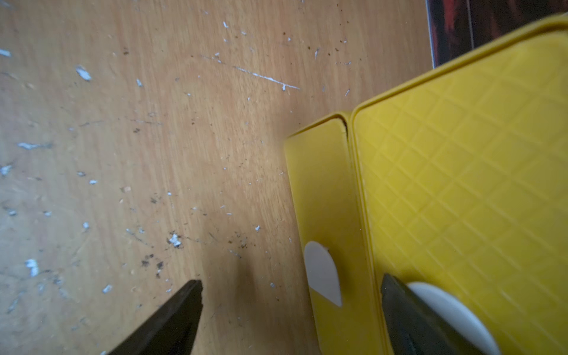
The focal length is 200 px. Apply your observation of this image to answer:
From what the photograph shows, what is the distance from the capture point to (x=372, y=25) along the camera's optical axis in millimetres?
250

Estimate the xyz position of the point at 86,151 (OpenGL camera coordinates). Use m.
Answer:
(-0.115, 0.013, -0.113)

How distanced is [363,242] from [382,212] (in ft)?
0.07

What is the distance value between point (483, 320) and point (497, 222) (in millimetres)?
34

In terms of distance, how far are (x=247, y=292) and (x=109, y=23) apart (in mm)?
191

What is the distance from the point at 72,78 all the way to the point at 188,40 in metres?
0.07

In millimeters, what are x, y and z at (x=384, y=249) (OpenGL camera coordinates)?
(49, -35, -101)

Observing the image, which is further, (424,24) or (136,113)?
(424,24)

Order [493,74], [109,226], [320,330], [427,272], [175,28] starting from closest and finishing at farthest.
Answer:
[493,74], [427,272], [109,226], [175,28], [320,330]

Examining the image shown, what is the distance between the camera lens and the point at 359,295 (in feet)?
0.39

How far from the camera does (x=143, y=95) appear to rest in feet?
0.42

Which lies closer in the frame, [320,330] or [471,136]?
[471,136]

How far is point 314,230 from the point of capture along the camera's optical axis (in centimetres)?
15.2

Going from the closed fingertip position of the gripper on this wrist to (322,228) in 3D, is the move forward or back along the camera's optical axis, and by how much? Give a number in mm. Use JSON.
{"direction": "forward", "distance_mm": 49}

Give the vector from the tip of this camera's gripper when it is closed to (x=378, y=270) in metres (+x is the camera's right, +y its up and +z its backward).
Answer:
(0.047, 0.004, -0.010)

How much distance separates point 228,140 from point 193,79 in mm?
46

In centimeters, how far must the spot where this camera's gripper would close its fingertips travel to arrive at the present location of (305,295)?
10.1

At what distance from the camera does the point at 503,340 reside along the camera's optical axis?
0.07 metres

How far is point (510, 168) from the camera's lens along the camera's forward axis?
6.2cm

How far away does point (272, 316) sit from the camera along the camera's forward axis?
0.17 meters

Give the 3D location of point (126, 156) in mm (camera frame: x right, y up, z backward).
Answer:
(-99, 11, -122)

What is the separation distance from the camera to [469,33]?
31.9 cm

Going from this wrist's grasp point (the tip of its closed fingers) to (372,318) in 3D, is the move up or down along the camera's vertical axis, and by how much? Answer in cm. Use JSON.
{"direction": "down", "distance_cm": 2.5}

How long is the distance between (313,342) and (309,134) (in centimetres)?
17.7

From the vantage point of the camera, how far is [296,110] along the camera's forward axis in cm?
18.6

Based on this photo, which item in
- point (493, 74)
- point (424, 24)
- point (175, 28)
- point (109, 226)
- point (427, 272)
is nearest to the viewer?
point (493, 74)
